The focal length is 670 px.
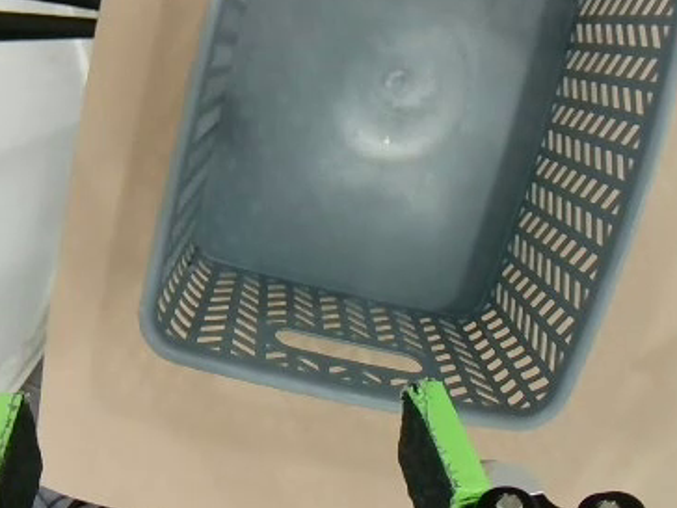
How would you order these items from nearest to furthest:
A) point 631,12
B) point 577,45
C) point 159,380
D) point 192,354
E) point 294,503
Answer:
point 192,354 → point 631,12 → point 577,45 → point 159,380 → point 294,503

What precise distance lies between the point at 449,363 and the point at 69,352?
0.847ft

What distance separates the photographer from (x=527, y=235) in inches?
16.43

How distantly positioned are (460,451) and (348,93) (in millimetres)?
316

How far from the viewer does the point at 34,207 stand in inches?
37.62

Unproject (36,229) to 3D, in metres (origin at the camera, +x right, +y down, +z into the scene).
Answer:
(-0.456, -0.034, 0.954)

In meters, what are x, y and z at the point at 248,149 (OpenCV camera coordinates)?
(-0.055, -0.064, 0.408)

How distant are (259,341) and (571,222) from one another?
18.5 centimetres

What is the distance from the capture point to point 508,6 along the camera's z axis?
15.59 inches

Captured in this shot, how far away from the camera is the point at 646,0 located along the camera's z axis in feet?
1.055

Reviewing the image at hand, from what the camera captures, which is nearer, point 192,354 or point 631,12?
point 192,354

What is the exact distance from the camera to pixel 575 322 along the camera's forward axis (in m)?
0.342

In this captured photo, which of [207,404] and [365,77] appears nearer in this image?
[365,77]

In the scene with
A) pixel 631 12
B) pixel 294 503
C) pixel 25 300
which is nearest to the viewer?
pixel 631 12

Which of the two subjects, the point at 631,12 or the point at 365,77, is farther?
the point at 365,77

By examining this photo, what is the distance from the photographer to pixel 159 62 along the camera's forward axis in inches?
15.39

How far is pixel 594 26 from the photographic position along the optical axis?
37.7 centimetres

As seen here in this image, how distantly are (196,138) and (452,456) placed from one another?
0.240 m

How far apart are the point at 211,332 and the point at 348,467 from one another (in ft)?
0.696

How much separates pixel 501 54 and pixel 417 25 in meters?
0.057

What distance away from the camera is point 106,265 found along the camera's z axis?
42.7 centimetres

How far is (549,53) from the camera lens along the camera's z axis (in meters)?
0.407

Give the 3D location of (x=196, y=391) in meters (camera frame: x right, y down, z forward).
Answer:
(-0.098, 0.097, 0.461)
